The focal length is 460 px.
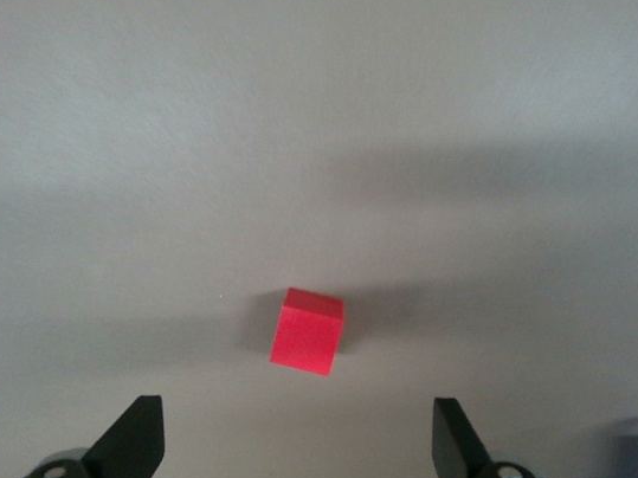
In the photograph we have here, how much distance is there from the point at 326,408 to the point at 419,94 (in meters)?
0.198

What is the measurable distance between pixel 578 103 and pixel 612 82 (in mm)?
22

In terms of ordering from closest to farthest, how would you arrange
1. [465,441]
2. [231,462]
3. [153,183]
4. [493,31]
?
[465,441], [493,31], [153,183], [231,462]

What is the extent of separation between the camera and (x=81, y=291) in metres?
0.279

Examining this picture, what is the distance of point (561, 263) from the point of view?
0.271m

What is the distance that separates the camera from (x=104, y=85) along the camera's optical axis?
25.6 centimetres

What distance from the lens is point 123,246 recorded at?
0.909ft

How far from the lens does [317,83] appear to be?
0.257 meters

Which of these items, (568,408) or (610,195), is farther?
(568,408)

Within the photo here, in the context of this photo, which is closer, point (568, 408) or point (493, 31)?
point (493, 31)

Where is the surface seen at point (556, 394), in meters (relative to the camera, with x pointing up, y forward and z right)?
(-0.099, 0.285, 0.152)

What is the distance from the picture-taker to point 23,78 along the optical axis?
0.256 metres

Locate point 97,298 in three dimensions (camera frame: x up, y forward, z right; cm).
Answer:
(-3.7, 28.0, -13.5)

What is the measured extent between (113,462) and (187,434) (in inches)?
7.59

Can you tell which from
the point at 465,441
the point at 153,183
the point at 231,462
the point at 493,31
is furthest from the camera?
the point at 231,462

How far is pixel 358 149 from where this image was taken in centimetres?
26.4

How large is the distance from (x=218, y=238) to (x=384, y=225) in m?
0.099

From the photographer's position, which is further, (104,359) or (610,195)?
(104,359)

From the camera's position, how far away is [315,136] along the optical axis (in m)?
0.264

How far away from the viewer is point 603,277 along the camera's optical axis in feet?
0.886

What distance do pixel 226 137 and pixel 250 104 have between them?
0.076 feet

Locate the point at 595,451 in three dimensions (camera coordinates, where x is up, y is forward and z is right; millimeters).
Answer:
(-138, 288, 180)

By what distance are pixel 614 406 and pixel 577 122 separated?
7.08 inches
